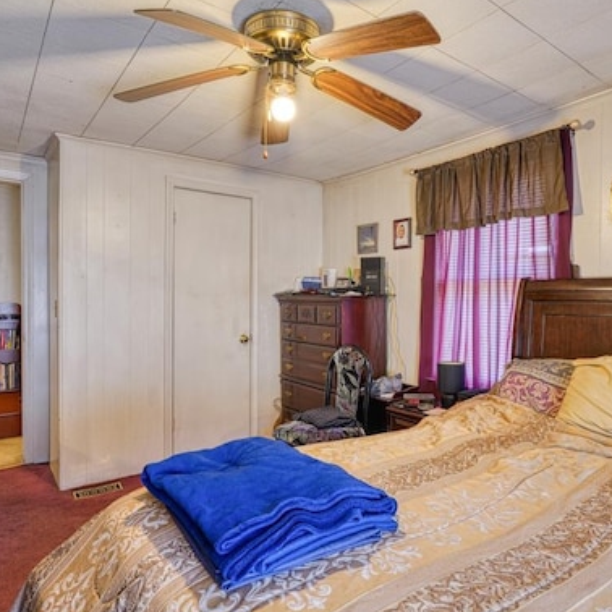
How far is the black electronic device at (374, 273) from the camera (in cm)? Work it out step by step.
Endpoints: (372, 256), (372, 294)
Actual size ≈ 30.0 cm
Size in pixels = 294 − 256 = 38 px
Focal length ≈ 480 px
Distance = focal length × actual size ÷ size in pixels = 480 × 30.0 ÷ 38 = 378.9 cm
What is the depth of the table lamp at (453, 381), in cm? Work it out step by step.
Endpoints: (448, 361), (448, 407)
Actual size ≈ 28.1 cm
Size in pixels = 407 − 361 = 46 px
Distance = focal length × actual size ÷ size in pixels = 480 × 28.1 ÷ 46 = 293.2 cm
